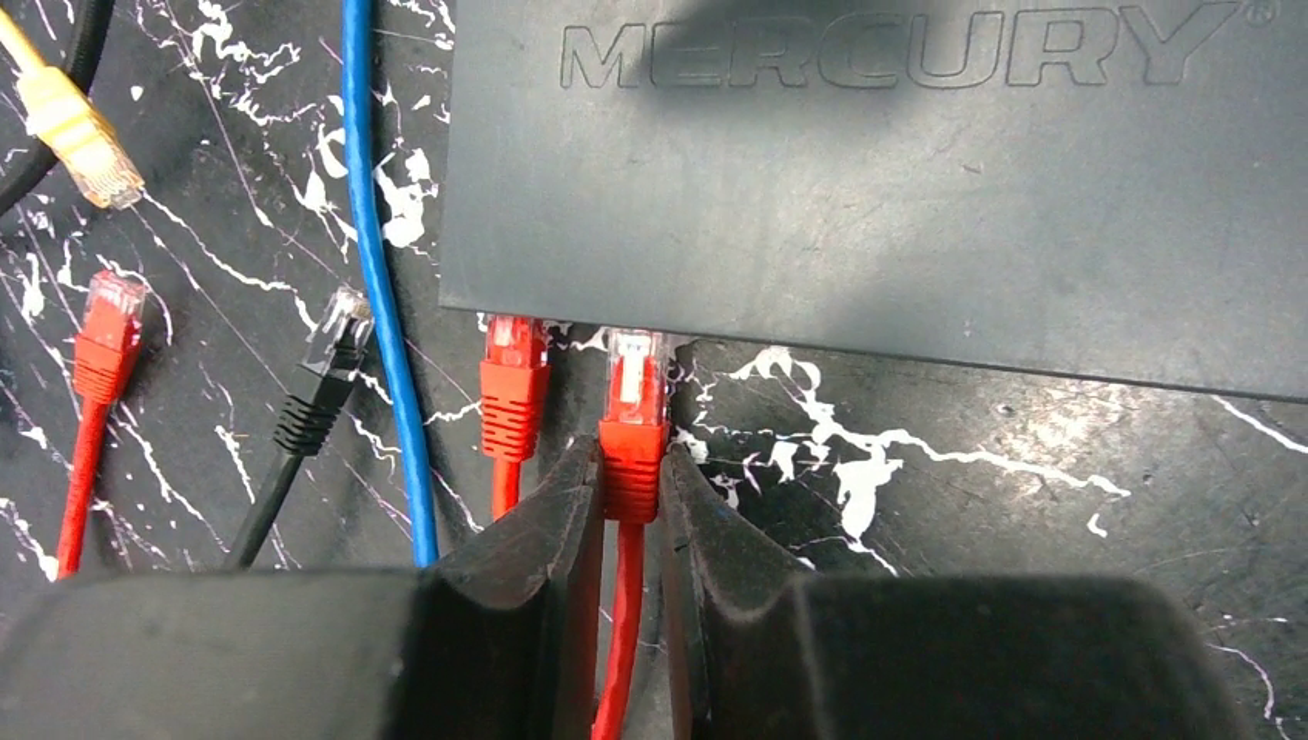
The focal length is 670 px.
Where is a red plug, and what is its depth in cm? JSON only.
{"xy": [515, 370], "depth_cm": 14.0}
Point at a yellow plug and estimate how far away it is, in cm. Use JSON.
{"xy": [65, 122], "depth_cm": 16.0}
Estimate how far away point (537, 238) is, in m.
0.129
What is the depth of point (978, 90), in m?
0.103
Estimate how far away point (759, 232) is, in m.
0.115
